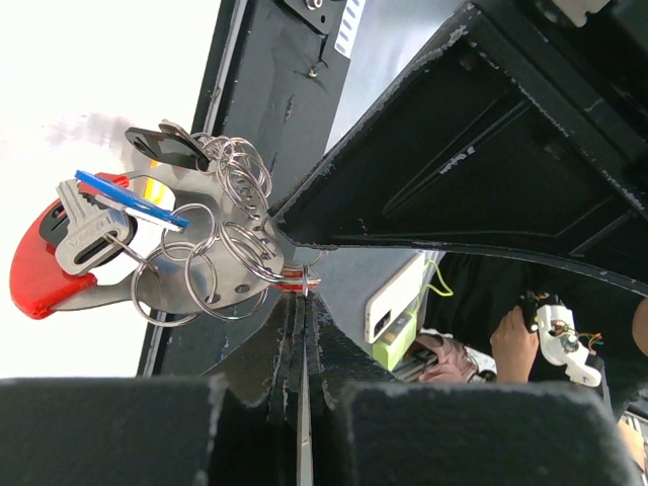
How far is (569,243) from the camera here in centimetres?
11.6

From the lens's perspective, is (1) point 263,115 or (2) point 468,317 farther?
(2) point 468,317

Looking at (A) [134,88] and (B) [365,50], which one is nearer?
(A) [134,88]

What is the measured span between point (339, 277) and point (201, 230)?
40.3cm

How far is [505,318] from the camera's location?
3.367 feet

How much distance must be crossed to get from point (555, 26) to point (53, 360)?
298 millimetres

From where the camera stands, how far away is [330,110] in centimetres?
41.5

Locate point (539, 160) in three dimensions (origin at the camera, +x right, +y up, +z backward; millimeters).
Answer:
(54, 21, -111)

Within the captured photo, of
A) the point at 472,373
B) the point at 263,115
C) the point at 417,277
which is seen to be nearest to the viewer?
the point at 263,115

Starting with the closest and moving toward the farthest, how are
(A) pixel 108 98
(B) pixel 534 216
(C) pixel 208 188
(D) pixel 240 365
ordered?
(D) pixel 240 365 → (B) pixel 534 216 → (C) pixel 208 188 → (A) pixel 108 98

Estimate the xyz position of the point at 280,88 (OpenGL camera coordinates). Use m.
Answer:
(-0.035, 0.124, -0.353)

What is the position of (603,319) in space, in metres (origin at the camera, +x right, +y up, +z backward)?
(0.600, -0.164, -0.953)

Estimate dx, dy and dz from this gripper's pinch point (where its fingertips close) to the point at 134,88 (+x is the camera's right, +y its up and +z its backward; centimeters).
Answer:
(-10.5, 11.0, -10.4)

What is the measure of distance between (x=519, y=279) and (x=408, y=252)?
1.550 ft

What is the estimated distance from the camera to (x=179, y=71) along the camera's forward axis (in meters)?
0.274

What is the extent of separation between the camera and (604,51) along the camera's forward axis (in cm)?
8.6

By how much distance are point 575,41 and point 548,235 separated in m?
0.050

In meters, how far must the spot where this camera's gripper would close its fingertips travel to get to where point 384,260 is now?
0.490

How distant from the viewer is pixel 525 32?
3.56 inches

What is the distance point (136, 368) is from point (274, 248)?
23.3cm

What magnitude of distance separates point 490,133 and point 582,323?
1.032 meters

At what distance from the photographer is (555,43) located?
0.298ft

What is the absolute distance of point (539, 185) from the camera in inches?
4.52

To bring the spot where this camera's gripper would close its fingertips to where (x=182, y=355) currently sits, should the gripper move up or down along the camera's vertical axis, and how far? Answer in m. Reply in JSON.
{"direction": "down", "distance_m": 0.073}

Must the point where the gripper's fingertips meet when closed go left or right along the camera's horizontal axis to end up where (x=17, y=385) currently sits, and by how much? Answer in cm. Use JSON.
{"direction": "left", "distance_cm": 1.7}

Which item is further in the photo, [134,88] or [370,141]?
[134,88]

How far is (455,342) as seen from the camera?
1.070 metres
